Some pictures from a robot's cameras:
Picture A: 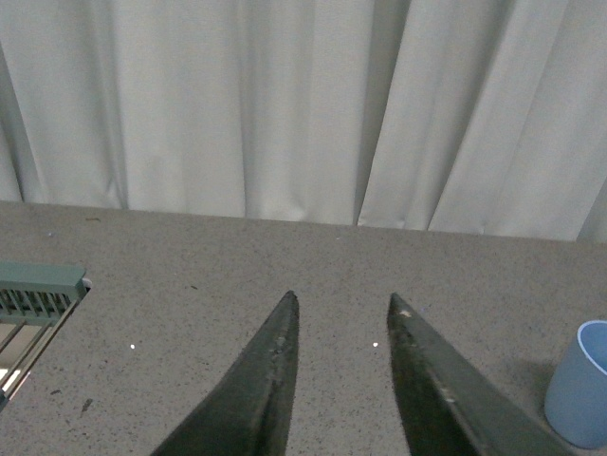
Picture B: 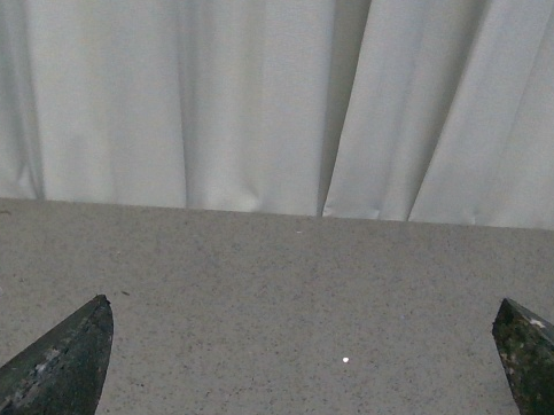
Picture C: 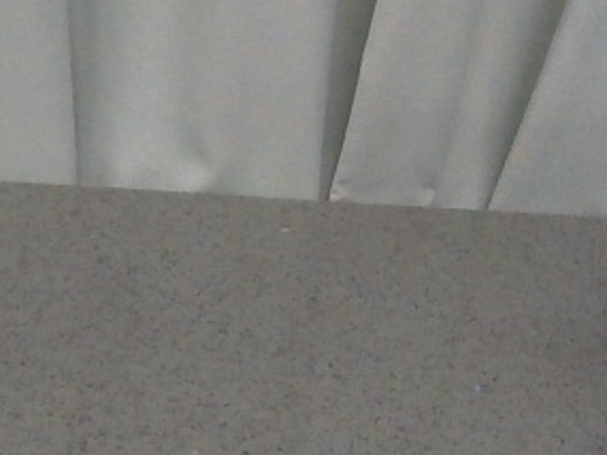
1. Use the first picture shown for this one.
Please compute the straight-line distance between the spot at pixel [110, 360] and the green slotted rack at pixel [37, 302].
Approximately 153 millimeters
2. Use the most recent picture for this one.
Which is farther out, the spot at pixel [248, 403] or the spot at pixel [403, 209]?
The spot at pixel [403, 209]
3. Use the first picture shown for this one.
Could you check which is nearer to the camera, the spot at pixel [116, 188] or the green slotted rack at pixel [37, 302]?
The green slotted rack at pixel [37, 302]
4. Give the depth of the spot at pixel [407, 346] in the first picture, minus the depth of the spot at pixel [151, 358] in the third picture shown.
-413 millimeters
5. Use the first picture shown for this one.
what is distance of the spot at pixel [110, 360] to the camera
Approximately 403 millimeters
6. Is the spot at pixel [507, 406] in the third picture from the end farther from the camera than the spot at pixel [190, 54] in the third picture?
No
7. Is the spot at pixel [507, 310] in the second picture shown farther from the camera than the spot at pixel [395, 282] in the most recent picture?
No
